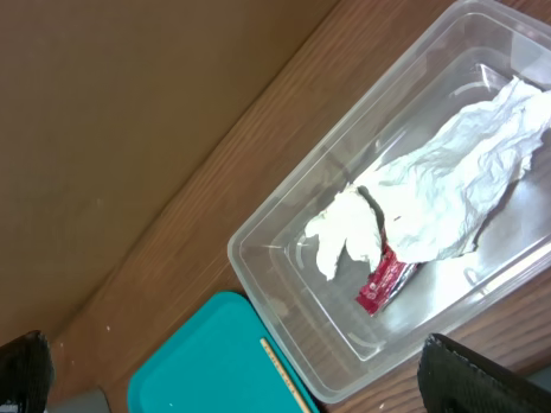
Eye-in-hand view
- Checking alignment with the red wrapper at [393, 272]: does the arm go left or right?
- The red wrapper at [393, 272] lies to the gripper's right.
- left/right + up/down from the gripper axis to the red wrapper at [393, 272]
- In the gripper's frame, pointing the fingers straight at the red wrapper at [393, 272] calls for a shift of 15.4 cm right and 13.7 cm down.
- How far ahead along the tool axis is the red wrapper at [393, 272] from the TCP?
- Depth-wise, along the approach, the red wrapper at [393, 272] lies in front of the fingers by 24.5 cm.
